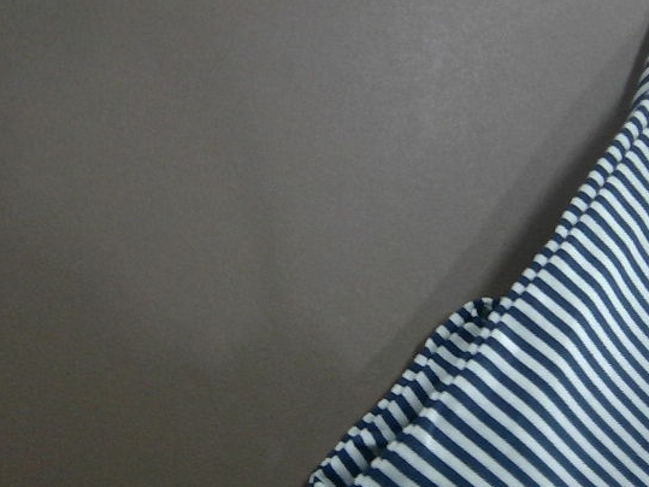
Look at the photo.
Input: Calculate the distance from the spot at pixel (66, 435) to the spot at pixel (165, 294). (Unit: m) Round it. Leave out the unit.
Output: 0.05
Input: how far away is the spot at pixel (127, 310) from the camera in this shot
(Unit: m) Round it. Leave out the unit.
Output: 0.16
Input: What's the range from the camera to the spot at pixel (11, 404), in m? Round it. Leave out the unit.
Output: 0.16
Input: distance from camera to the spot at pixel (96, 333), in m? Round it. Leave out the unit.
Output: 0.16
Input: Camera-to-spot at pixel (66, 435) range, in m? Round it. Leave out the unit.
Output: 0.16
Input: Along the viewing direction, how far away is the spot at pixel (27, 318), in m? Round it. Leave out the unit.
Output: 0.16
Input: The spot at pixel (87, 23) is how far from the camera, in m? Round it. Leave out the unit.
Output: 0.18
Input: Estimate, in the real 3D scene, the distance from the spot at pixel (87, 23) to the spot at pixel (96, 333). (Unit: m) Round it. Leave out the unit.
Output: 0.10
